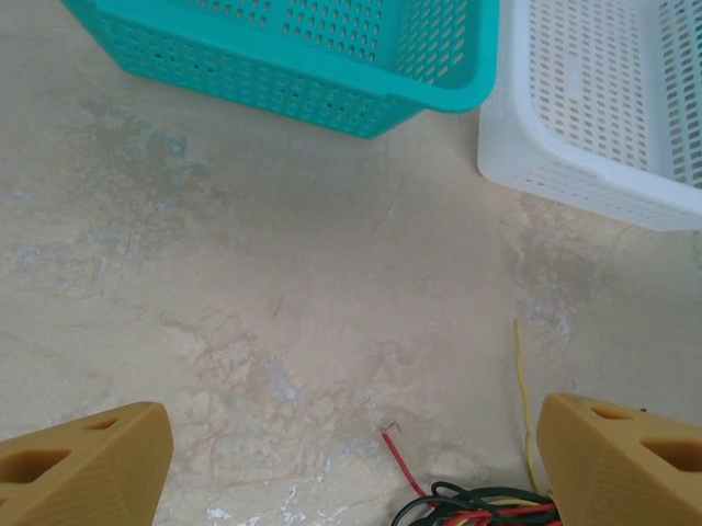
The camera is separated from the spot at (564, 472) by 8 cm.
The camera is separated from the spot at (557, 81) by 40 cm.
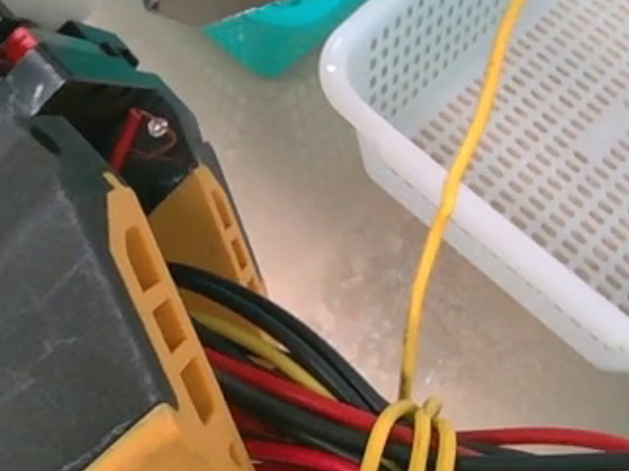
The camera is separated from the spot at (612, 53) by 55 cm.
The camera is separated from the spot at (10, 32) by 13 cm.
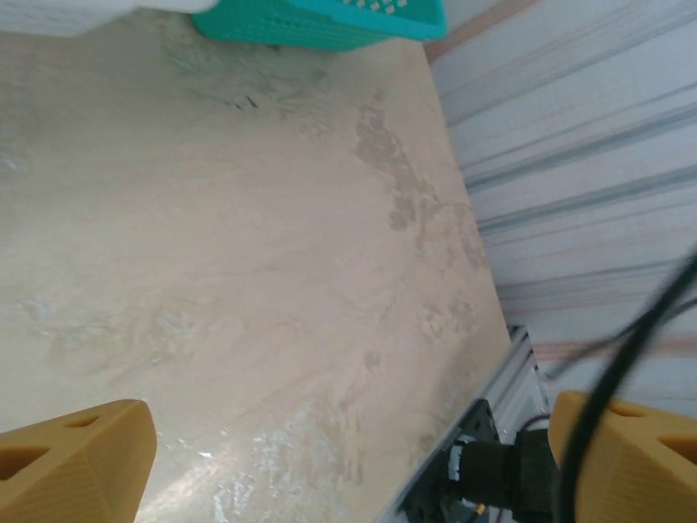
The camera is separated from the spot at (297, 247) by 36 cm.
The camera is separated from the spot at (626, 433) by 7 cm.
